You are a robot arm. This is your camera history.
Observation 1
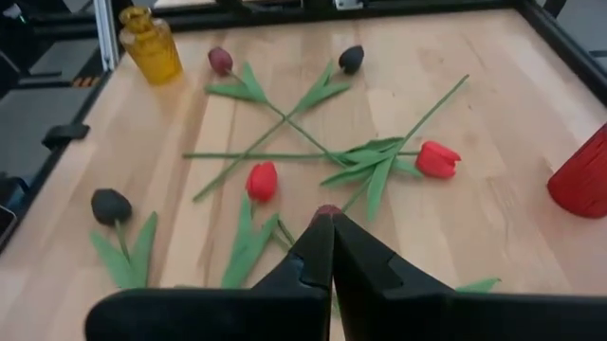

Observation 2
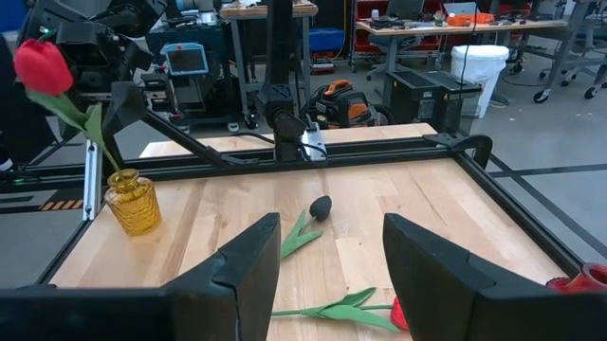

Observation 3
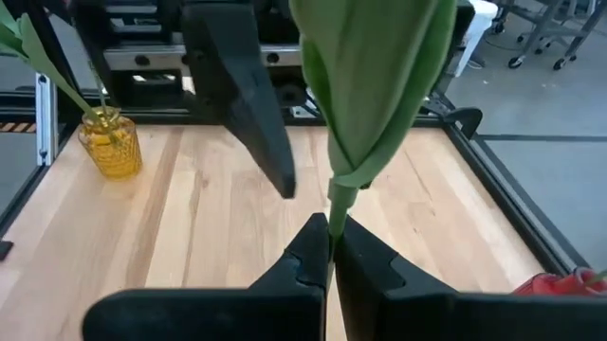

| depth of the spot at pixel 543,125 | 241.8 centimeters. |
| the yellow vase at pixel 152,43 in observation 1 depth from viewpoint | 44.9 centimeters. |
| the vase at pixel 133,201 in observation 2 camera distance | 48.1 centimeters. |
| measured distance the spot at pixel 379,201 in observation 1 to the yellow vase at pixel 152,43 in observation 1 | 39.6 centimeters. |
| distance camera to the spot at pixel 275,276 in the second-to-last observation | 9.4 centimeters. |
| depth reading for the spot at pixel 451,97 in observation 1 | 42.9 centimeters. |
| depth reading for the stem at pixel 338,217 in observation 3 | 8.9 centimeters. |
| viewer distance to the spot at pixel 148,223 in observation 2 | 50.9 centimeters. |
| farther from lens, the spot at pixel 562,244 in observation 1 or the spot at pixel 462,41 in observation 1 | The spot at pixel 462,41 in observation 1. |
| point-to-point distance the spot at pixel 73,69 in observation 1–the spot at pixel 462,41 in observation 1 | 250.1 centimeters. |
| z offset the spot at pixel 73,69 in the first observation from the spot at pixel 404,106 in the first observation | 167.8 centimeters. |
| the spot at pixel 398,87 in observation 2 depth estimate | 227.7 centimeters. |
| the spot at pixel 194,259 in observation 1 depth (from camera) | 30.9 centimeters. |
